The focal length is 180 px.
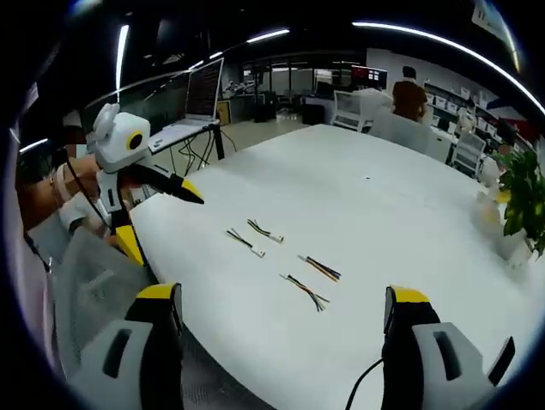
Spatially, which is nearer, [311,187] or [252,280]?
[252,280]

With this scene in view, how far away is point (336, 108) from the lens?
7.090 ft

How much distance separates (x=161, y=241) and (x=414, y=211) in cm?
63.0

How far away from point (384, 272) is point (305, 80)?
5.175 m

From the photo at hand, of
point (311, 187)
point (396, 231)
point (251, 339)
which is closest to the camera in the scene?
point (251, 339)

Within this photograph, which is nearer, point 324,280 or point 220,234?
point 324,280

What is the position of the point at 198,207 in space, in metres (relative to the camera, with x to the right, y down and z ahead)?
(-0.188, 0.006, 0.434)

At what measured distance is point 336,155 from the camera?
659 millimetres

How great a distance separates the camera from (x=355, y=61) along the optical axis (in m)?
3.082

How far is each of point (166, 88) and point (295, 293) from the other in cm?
525.4

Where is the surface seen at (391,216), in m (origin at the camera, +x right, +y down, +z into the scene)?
(0.287, 0.027, 0.367)

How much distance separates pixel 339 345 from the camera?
0.174 meters

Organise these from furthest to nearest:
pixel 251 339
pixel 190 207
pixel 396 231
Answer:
pixel 190 207, pixel 396 231, pixel 251 339

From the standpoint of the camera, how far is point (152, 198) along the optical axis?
485mm

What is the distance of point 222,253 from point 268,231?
0.330 feet

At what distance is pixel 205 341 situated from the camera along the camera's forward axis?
0.187m

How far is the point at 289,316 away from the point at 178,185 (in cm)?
25.6

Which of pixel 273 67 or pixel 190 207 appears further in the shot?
pixel 273 67

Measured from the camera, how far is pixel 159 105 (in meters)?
3.409

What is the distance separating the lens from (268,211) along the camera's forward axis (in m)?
0.407

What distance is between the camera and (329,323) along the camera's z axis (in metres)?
0.205

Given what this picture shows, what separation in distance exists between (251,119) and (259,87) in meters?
1.078

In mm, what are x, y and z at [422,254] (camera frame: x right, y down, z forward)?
(309, 103, 266)
